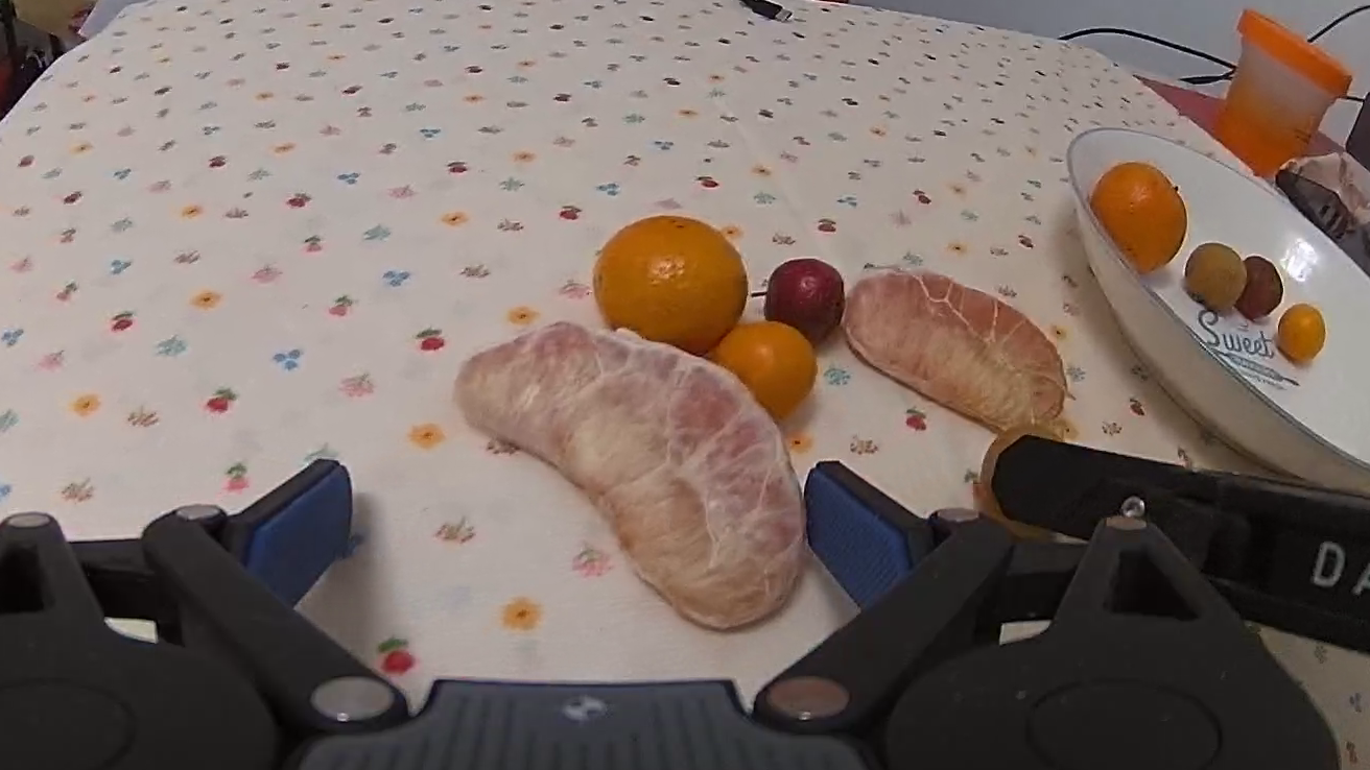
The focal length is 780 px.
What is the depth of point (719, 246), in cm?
19.1
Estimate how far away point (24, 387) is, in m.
0.17
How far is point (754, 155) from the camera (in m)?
0.29
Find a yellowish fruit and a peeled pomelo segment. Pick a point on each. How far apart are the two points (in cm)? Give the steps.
Yellowish fruit: at (667, 281), depth ~ 18.3 cm
Peeled pomelo segment: at (951, 341), depth ~ 19.7 cm
Gap across the image ~ 8.3 cm
Depth gap = 19.7 - 18.3 = 1.4 cm
Distance = sqrt(gap across the image**2 + depth gap**2) = sqrt(8.3**2 + 1.4**2) = 8.4 cm
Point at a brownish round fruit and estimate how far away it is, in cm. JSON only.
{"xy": [1218, 275], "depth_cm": 23.1}
